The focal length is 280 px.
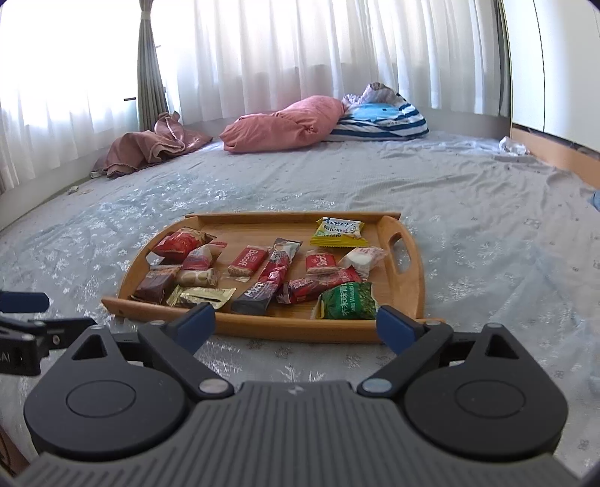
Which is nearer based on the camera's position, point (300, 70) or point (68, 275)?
point (68, 275)

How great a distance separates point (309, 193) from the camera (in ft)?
1.94

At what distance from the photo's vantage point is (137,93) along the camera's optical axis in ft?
4.67

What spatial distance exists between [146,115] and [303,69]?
1.04 m

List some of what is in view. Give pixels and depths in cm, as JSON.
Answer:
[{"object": "green pack", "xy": [347, 302], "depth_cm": 25.3}, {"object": "wooden tray", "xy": [401, 296], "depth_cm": 27.3}]

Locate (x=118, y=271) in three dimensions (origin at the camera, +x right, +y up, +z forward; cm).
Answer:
(-27.7, -4.9, 36.7)

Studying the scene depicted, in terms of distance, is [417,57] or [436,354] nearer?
[436,354]

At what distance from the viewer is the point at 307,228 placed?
1.462 ft

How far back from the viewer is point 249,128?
1118 mm

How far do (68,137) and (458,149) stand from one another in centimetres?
187.5

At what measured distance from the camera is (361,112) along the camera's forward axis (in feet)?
4.04

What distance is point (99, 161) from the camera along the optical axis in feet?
4.09

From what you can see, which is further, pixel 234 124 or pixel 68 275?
pixel 234 124

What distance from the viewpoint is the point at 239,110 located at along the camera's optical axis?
162.0 cm

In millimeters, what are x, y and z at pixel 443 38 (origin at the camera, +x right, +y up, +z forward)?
(851, 1179, 1151)

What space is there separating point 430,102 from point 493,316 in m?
1.55

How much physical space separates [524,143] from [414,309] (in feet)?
4.79

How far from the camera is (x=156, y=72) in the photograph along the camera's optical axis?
1440 millimetres
